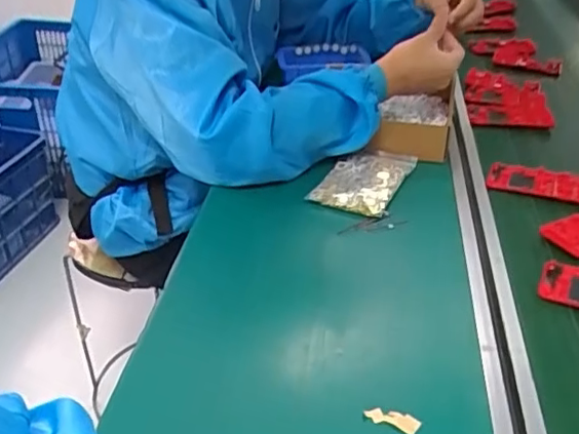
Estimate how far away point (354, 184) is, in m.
0.754
